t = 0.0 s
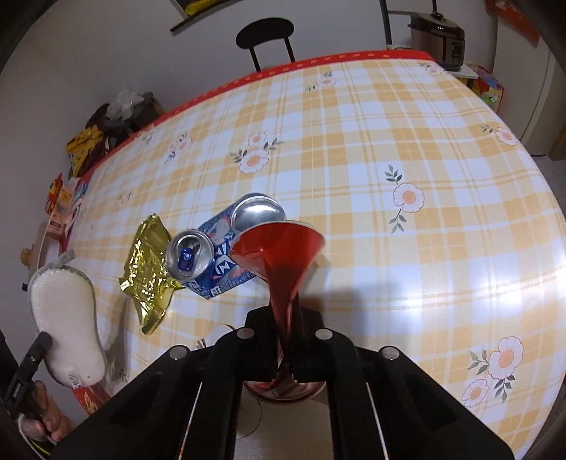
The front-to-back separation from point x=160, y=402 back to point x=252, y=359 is 1.1 inches.
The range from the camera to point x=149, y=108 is 36.9 inches.
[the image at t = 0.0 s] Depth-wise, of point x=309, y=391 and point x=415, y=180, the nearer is point x=309, y=391.
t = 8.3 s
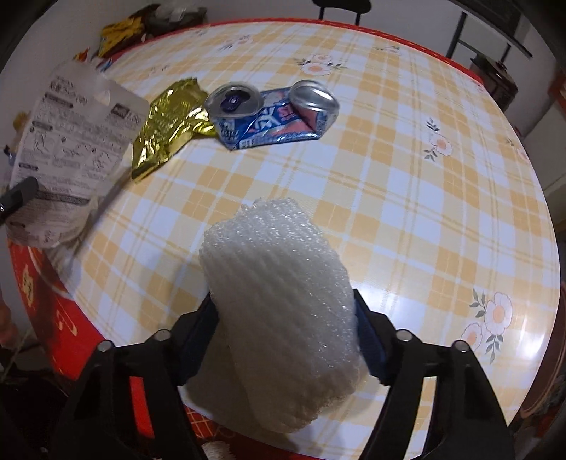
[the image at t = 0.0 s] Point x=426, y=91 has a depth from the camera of 7.8 inches.
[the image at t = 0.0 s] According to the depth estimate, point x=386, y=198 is 7.0 inches from the camera.
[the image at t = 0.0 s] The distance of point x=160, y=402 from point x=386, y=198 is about 8.0 inches.
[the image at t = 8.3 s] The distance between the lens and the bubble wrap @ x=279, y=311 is 3.6 inches.
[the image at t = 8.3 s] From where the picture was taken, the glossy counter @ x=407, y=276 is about 5.4 inches away.
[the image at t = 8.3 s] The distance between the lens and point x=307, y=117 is 6.8 inches.
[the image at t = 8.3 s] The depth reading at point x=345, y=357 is 3.3 inches.
